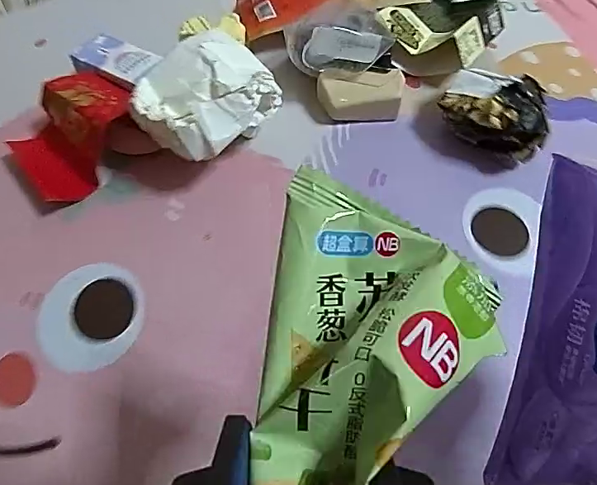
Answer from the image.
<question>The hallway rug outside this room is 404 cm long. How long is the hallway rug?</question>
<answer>The hallway rug is 404 cm long.</answer>
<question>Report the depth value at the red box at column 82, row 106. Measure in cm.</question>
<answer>about 31.0 cm</answer>
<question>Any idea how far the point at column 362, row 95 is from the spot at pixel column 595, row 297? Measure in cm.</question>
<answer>about 22.8 cm</answer>
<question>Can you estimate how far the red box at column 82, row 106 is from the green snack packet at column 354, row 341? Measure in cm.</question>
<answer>about 28.1 cm</answer>
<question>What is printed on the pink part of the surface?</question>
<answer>A cartoon face</answer>
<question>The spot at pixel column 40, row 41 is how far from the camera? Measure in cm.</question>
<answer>about 43.8 cm</answer>
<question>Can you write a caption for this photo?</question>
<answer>A gripper holds a snack packet above a cartoon-print surface scattered with small items and crumpled wrappers.</answer>
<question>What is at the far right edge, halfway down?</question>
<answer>It is a purple plastic packet.</answer>
